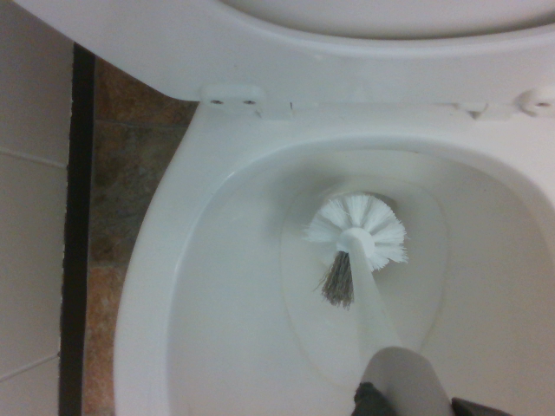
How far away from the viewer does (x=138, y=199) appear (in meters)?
0.757

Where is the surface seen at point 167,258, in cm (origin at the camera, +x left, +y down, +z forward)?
(7.7, 3.9, 36.4)

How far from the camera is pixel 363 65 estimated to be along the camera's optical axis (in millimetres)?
271

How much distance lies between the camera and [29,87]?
61.2 centimetres

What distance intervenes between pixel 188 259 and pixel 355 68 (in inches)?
7.06

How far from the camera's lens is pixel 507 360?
0.421 metres

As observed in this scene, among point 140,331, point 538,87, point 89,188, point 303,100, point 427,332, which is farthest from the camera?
point 89,188

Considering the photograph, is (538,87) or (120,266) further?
(120,266)

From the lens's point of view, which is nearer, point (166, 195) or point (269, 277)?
point (166, 195)

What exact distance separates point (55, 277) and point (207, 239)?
1.200 feet

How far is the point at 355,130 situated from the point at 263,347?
0.771 feet

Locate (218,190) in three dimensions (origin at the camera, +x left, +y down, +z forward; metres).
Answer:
(0.042, -0.008, 0.366)

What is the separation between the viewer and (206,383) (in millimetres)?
420

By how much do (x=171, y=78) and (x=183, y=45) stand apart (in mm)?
37

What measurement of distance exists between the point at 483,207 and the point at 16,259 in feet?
1.603

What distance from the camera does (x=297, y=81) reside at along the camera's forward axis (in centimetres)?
29.1

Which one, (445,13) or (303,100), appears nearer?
(445,13)

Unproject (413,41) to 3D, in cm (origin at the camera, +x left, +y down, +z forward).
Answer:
(-6.5, -7.8, 25.6)

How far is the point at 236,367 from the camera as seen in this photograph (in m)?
0.454

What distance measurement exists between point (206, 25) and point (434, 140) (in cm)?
18.3

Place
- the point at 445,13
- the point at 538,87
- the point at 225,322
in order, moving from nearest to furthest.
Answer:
1. the point at 445,13
2. the point at 538,87
3. the point at 225,322

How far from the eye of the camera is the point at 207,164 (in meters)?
0.363

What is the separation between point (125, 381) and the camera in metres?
0.364
